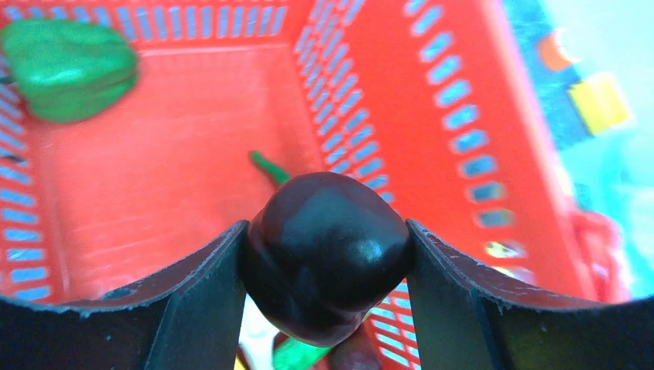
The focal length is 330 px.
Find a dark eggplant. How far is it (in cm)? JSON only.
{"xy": [328, 258], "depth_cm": 10.3}
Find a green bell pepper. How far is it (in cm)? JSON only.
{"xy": [65, 68], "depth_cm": 25.2}
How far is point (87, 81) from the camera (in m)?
0.266
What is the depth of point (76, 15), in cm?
27.0
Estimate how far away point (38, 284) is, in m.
0.247
